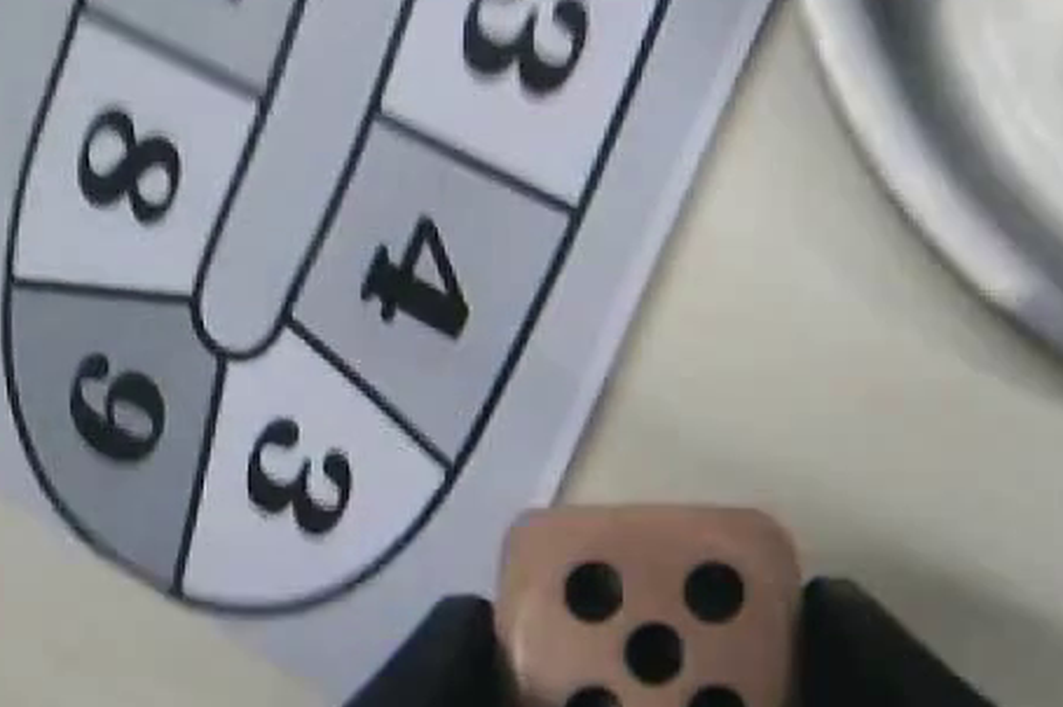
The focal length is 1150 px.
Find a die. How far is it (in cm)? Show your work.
Location: (642, 616)
Edges: (502, 657), (797, 657)
Apparent span = 797 - 502 = 295 px
Actual span ≈ 2.8 cm
Distance from the camera = focal length · actual span / apparent span = 1150 · 2.8 / 295 = 10.9 cm
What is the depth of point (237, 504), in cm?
22.5
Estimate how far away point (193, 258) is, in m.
0.23
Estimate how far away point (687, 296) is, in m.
0.20
